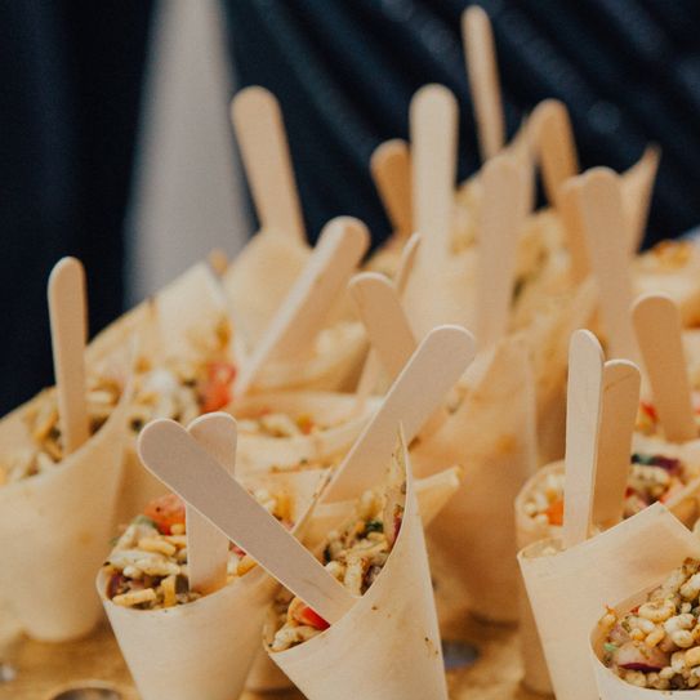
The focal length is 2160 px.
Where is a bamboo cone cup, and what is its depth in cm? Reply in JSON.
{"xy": [386, 676], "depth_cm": 67.9}
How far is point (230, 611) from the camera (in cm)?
71.2
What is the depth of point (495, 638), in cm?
81.8
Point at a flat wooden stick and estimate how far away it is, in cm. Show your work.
Pixel: (583, 435)
Edges: (575, 543), (585, 329)
Size in the image = √((585 − 575)² + (543 − 329)²) = 214 px
Physical size ≈ 6.6 cm
Depth = focal length × physical size / size in the image = 2160 × 6.6 / 214 = 66.6 cm
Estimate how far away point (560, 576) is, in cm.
68.3
